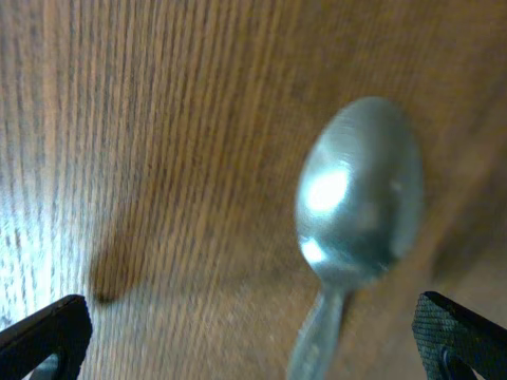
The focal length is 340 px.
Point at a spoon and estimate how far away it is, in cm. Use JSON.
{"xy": [360, 200], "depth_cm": 8.6}
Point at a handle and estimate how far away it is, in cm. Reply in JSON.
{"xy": [318, 337], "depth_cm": 11.2}
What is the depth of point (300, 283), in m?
0.10
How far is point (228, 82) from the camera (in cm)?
7.9
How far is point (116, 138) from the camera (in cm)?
8.2
